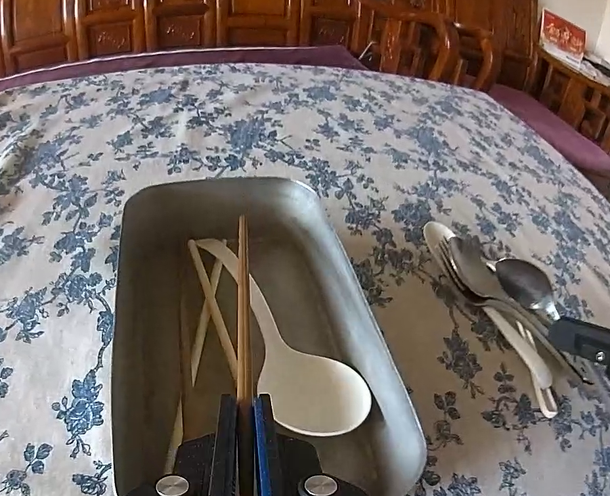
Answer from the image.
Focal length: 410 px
In this image, the depth of the spot at <350, 148> is roughly 44 centimeters.
In this image, the depth of the spot at <203, 452> is roughly 9 centimeters.
In this image, the depth of the spot at <216, 380> is roughly 21 centimeters.
In this image, the depth of the spot at <29, 112> is roughly 44 centimeters.
In this image, the depth of the spot at <316, 320> is roughly 25 centimeters.
In this image, the depth of the spot at <524, 91> is roughly 145 centimeters.
